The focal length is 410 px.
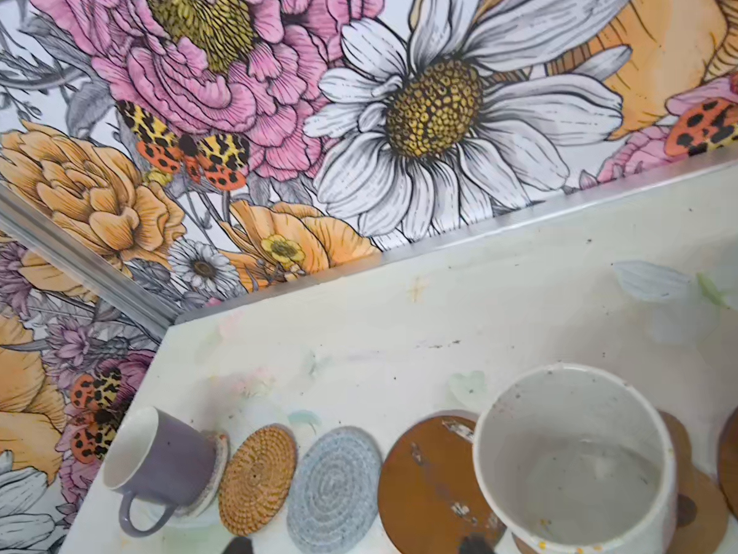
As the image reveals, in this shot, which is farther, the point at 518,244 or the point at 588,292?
the point at 518,244

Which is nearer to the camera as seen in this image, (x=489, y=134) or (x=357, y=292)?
(x=489, y=134)

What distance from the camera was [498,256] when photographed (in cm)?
44.3

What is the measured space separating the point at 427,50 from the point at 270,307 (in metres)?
0.380

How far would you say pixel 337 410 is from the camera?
42.8 centimetres

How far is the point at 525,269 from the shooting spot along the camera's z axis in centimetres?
41.3

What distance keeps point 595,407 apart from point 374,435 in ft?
0.678

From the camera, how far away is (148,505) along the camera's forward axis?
0.494 metres

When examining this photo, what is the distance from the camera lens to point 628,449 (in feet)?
0.834

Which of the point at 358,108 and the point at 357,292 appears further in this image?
the point at 357,292

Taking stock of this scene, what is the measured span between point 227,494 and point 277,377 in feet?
0.451

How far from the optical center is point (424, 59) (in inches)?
15.49

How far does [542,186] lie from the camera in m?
0.468

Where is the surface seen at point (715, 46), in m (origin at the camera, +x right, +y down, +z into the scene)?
(0.269, -0.165, 0.352)

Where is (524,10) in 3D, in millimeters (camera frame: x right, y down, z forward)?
(122, -195, 355)

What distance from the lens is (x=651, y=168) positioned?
432 millimetres

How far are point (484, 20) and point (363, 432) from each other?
35.3cm
